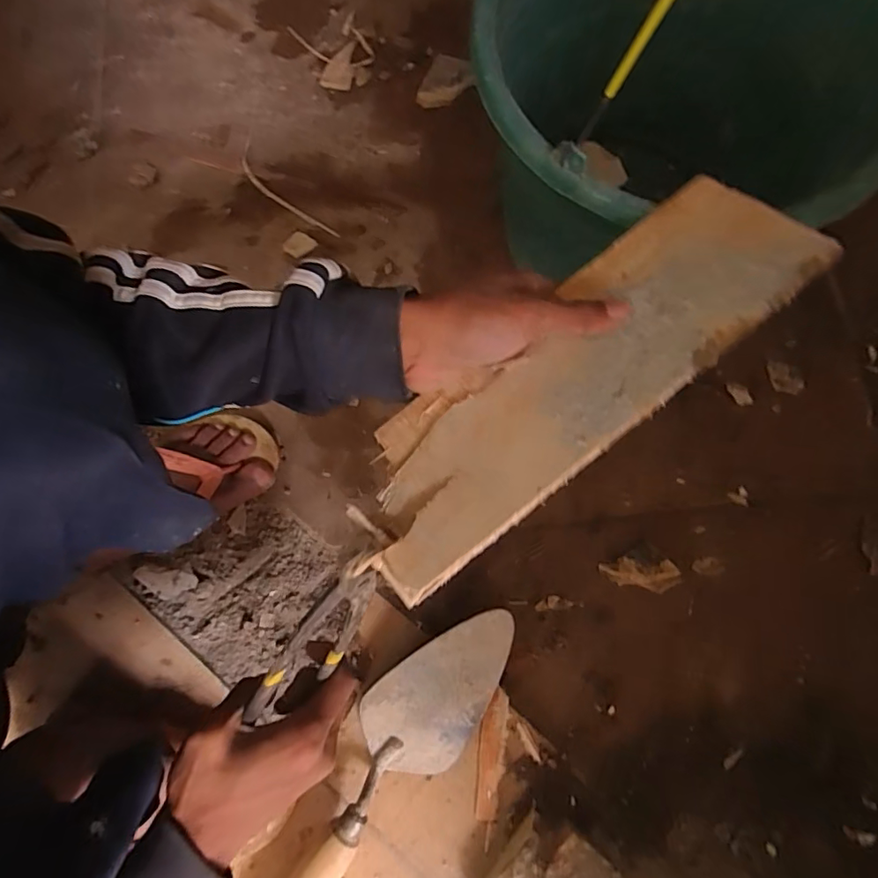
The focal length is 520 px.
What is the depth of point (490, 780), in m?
0.438
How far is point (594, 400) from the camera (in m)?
0.270
